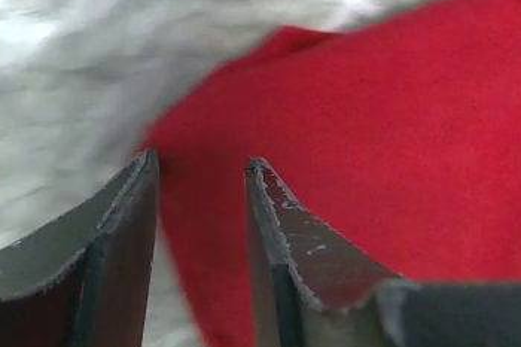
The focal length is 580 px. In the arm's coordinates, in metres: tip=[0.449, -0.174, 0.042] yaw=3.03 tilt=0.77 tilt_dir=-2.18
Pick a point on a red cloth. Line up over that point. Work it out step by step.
Red cloth: at (505, 131)
Where the gripper would land: (176, 147)
Error right in the picture ≈ 0.107 m
Error up in the picture ≈ -0.002 m
Picture right, in the arm's axes = (cos(yaw), sin(yaw)) = (cos(3.03), sin(3.03)) = (-0.994, 0.111)
Picture up, in the arm's axes = (-sin(yaw), cos(yaw)) = (-0.111, -0.994)
Move = error right * picture right + error up * picture up = 0.107 * (-0.994, 0.111) + (-0.002) * (-0.111, -0.994) = (-0.106, 0.014) m
Goal = tip + move = (0.449, -0.174) + (-0.106, 0.014) = (0.343, -0.160) m
Length of the move = sqrt((-0.106)^2 + 0.014^2) = 0.107 m
Already lined up (within 0.02 m)? 0.107 >= 0.02, so no
